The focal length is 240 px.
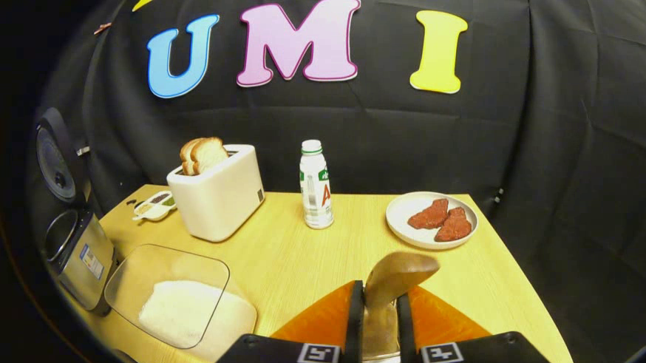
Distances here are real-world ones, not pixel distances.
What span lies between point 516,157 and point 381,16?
28.57 inches

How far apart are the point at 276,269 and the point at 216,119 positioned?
54.9cm

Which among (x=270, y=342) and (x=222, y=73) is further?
(x=222, y=73)

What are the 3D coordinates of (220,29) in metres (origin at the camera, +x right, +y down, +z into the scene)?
(-0.368, -0.524, 0.556)

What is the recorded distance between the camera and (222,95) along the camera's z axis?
652mm

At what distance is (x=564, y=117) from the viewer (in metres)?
0.425

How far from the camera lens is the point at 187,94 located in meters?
0.650

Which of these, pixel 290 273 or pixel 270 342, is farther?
pixel 290 273

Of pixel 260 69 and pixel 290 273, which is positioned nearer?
pixel 290 273

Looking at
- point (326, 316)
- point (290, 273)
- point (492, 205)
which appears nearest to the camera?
point (326, 316)

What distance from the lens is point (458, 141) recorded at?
0.663 meters

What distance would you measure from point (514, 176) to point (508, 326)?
2.310 ft

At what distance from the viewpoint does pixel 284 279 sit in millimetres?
374

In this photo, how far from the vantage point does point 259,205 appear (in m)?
0.624

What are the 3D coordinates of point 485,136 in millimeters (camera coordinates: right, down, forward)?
(532, -174, 645)

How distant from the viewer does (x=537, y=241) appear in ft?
1.829

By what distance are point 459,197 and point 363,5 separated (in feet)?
2.348

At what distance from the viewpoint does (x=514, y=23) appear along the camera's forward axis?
441 mm

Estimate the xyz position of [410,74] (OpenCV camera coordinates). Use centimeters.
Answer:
(23.5, -35.3, 58.8)

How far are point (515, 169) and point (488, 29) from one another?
0.596 metres

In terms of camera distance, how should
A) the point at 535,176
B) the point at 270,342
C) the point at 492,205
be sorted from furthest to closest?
the point at 492,205
the point at 535,176
the point at 270,342

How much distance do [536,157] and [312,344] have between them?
2.903 ft

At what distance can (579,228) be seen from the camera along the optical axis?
15.17 inches
